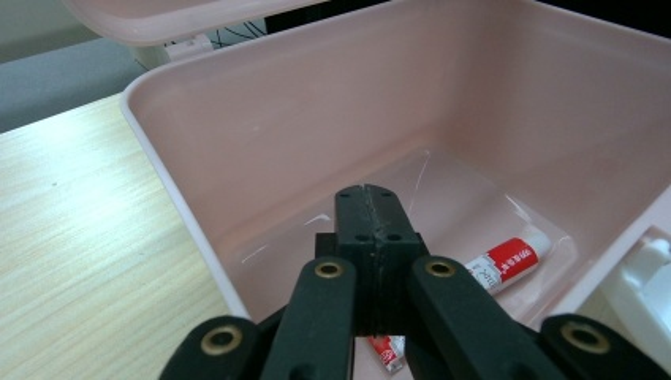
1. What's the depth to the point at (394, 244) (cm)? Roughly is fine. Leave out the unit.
8
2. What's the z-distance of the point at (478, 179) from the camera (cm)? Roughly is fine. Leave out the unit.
27
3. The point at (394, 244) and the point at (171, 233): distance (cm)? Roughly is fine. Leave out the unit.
21
